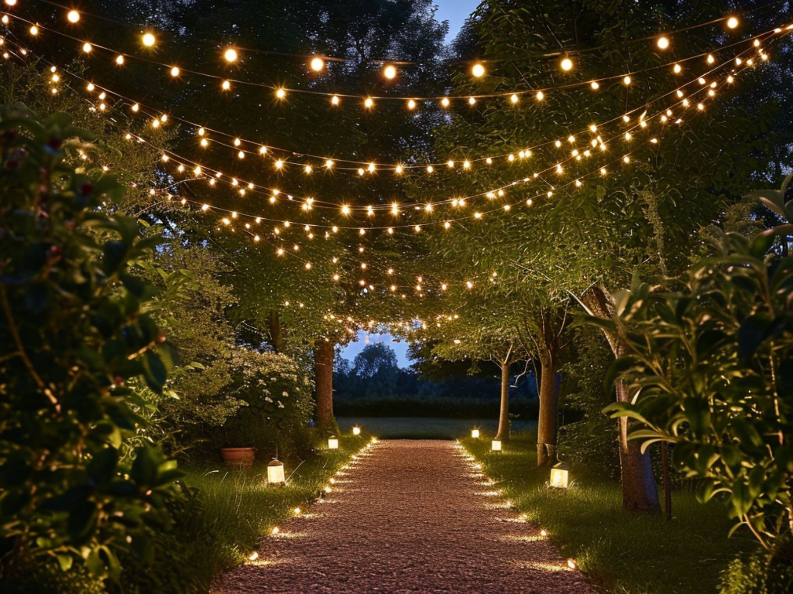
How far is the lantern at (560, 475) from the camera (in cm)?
949.2
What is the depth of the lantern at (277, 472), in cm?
988.3
